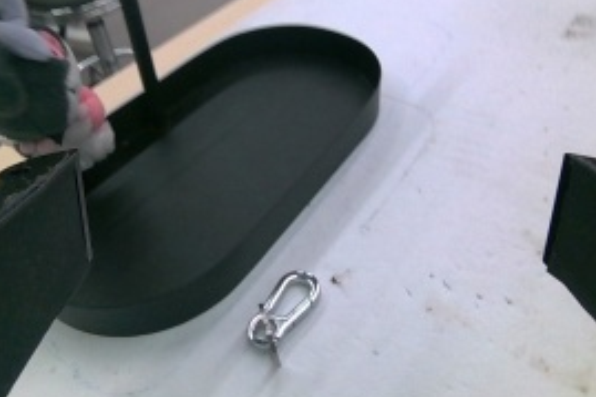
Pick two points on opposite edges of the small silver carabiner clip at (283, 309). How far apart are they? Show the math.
Real size ≈ 4.6 cm
Endpoints: (261, 346), (307, 273)
Apparent size = sqrt((307 - 261)^2 + (346 - 273)^2) = 86 px
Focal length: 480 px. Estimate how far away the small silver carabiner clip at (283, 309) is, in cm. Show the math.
Distance = focal length * real size / apparent size = 480 * 4.6 / 86 = 25.7 cm
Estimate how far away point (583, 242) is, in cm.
8.5
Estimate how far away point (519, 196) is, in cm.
29.5
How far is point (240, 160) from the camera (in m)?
0.343
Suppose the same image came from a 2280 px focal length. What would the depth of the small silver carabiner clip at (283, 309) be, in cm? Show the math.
Distance = focal length * real size / apparent size = 2280 * 4.6 / 86 = 122.0 cm
